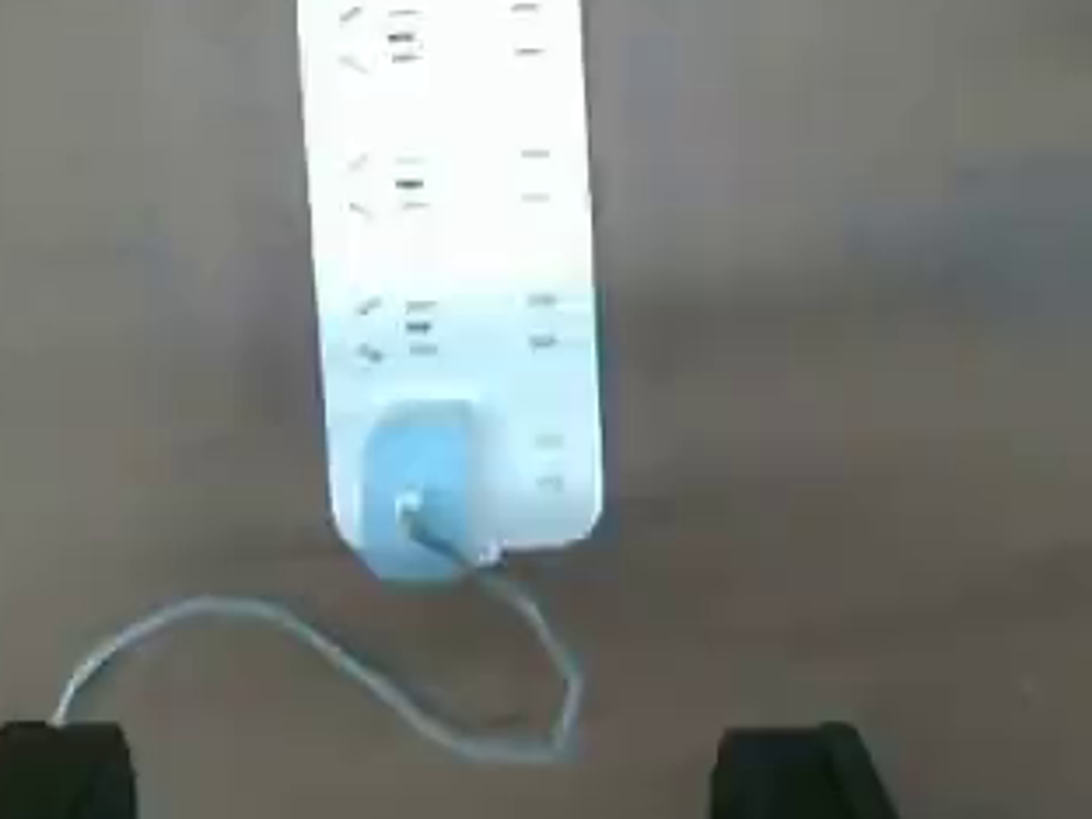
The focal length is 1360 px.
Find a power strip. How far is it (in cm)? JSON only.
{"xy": [439, 176], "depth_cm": 38.2}
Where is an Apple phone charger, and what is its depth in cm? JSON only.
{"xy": [425, 491], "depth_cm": 37.5}
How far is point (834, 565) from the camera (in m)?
0.42
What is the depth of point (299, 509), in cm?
41.6
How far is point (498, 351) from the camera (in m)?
0.39
